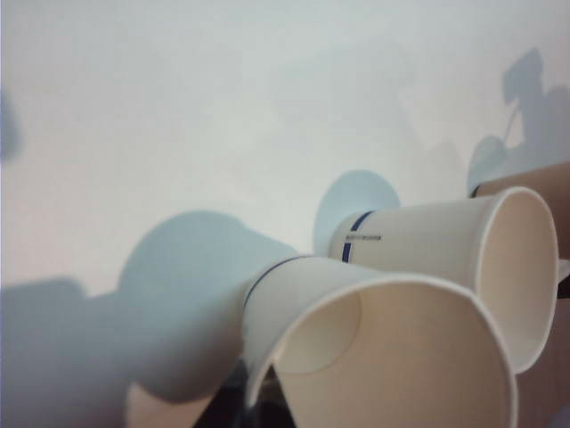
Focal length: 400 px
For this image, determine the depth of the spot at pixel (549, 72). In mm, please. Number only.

375

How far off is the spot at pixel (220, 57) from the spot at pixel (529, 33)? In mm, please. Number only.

306

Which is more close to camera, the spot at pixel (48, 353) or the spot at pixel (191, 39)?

spot at pixel (48, 353)

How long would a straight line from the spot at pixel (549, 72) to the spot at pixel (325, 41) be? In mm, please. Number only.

280

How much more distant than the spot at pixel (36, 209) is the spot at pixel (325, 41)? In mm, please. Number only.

74

